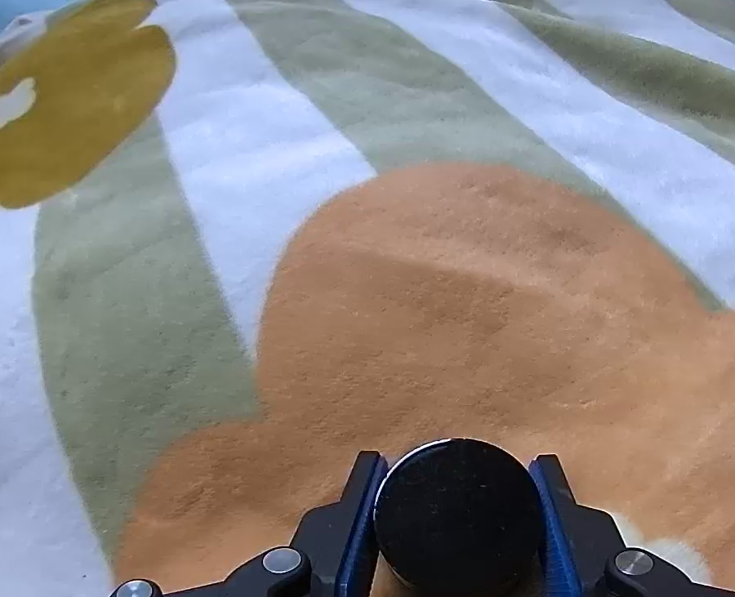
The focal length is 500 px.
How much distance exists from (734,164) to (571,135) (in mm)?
73

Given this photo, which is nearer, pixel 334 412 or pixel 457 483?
pixel 457 483

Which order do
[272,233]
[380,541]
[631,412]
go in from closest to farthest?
[380,541] < [631,412] < [272,233]

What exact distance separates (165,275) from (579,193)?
0.480 feet

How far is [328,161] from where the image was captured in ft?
0.60

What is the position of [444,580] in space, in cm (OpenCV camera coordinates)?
(1.3, 5.5, 8.6)

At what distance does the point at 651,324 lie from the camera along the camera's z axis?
0.435ft

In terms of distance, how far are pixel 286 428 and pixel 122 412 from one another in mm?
54

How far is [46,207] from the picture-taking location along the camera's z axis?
199mm

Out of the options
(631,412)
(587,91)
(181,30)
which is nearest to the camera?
(631,412)

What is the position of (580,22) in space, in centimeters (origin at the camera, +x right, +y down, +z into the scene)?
(11.4, -16.3, 24.1)

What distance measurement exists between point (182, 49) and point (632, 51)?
0.25m

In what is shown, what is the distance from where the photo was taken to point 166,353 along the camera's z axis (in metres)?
0.15

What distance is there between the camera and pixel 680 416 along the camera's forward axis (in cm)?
11.3

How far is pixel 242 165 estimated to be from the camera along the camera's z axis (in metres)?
0.19

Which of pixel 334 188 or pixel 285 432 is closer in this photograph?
pixel 285 432

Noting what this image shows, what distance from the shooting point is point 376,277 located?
0.498 feet

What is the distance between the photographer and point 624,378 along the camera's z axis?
0.409 feet

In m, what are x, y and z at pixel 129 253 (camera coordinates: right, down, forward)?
(-0.087, -0.017, 0.169)

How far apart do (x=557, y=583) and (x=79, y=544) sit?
0.13 m

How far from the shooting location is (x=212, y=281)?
0.516 feet

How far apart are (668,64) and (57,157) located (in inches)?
12.67

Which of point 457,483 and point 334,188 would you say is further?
point 334,188
